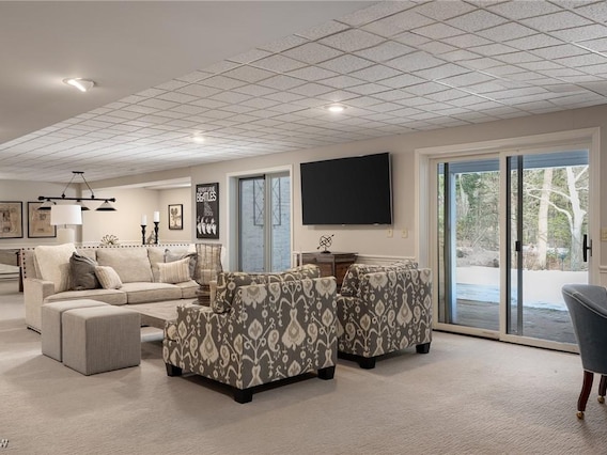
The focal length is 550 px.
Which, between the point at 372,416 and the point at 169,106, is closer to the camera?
the point at 372,416

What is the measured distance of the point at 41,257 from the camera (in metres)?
6.20

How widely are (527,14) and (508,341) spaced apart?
3.85 m

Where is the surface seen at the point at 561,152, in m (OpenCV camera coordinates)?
(2.54, -0.74, 5.44)

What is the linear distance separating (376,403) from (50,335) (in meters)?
3.03

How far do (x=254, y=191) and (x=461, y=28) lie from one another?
5951mm

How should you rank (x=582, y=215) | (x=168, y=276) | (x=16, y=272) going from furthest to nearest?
(x=16, y=272)
(x=168, y=276)
(x=582, y=215)

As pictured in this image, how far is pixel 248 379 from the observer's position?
3.71 m

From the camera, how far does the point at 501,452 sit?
3001 millimetres

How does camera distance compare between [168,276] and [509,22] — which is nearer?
[509,22]

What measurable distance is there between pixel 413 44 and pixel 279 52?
2.69 feet

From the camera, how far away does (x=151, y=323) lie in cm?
503

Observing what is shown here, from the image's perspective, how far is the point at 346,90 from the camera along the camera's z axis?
4404 mm

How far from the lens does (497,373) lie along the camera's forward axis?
4578 millimetres

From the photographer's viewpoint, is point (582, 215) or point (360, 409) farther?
point (582, 215)

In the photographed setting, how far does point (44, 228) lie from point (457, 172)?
33.1ft

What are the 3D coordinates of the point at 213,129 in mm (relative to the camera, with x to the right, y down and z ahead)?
(-1001, -1083, 6033)

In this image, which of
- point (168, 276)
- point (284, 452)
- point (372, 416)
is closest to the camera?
point (284, 452)

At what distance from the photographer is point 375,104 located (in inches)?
193

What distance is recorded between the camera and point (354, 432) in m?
3.25

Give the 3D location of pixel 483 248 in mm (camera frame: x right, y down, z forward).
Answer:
(1995, 231, 6111)

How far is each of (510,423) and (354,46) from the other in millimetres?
2521

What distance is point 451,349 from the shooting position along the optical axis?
543 centimetres
